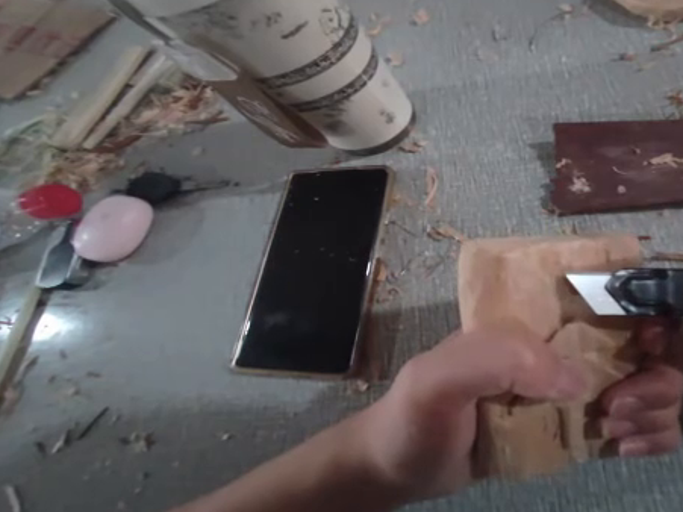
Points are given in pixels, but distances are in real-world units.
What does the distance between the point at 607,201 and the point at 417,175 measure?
122mm

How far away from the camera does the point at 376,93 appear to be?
10.54 inches

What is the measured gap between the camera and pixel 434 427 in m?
0.159

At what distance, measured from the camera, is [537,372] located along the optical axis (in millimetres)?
138

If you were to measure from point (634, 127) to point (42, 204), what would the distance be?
400 millimetres

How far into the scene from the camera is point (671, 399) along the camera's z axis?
154 millimetres

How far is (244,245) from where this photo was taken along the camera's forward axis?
0.347 m

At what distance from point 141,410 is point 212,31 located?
27.9 centimetres

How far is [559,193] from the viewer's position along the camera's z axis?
0.242 m

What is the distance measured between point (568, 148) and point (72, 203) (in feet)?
1.169

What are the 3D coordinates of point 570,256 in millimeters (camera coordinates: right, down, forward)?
(75, 1, 147)

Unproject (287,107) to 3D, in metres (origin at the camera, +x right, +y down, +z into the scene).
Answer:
(-0.028, -0.103, 0.256)

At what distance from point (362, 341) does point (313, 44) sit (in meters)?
0.200

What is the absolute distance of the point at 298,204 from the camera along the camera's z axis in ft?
1.063

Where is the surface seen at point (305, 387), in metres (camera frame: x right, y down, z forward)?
(-0.016, 0.093, 0.288)

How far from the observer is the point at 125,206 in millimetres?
385

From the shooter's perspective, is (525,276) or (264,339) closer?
(525,276)

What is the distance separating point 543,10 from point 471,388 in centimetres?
34.1

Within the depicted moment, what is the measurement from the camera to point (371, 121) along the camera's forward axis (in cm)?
28.2
